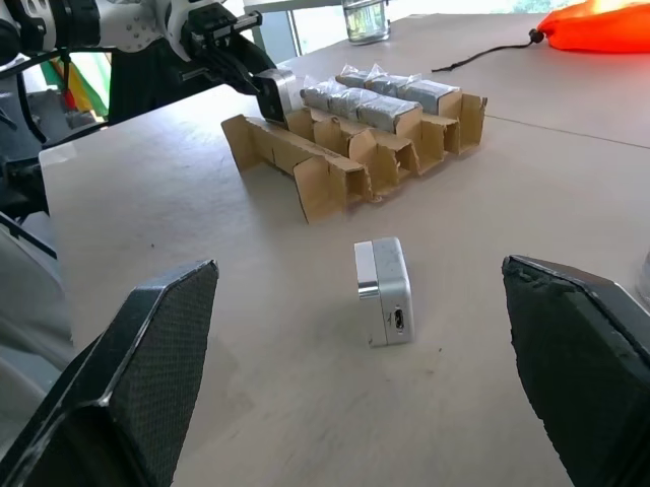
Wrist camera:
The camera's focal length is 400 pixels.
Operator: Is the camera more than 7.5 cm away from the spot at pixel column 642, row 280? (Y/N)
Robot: Y
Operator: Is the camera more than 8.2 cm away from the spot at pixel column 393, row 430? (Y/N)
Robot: Y
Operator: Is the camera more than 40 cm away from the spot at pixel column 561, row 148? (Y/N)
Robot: N
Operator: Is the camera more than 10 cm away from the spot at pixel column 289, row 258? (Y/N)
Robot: Y
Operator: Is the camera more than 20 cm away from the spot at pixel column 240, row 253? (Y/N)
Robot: Y
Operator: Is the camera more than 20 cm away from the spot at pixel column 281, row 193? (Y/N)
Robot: Y
